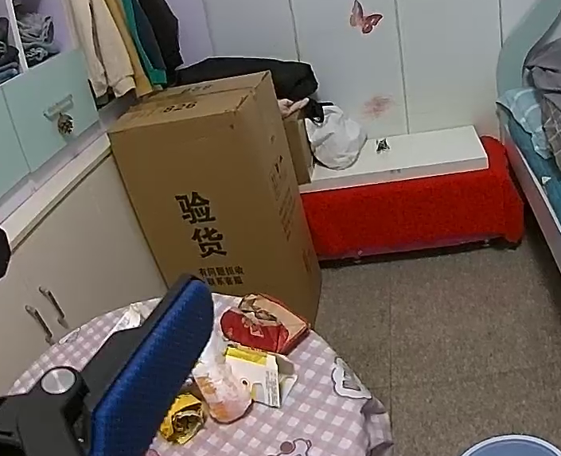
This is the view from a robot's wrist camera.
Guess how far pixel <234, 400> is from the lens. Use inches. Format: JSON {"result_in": 22.4}
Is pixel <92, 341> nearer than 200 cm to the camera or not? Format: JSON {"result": true}
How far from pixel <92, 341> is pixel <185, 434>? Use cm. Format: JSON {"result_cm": 28.2}
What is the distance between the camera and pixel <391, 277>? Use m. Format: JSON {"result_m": 1.804}
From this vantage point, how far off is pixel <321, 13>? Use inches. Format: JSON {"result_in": 68.0}
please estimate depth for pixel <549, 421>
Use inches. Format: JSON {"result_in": 43.2}
